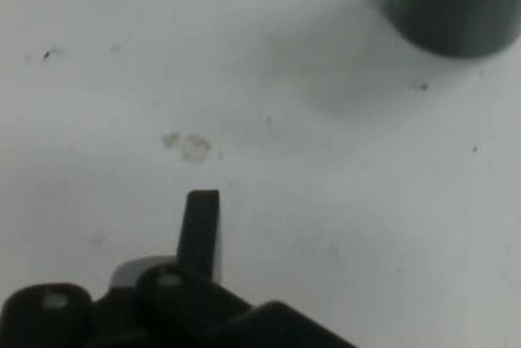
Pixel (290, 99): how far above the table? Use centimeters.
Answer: ~0cm.
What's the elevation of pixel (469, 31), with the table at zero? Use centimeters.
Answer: ~2cm.
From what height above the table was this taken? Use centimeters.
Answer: ~30cm.
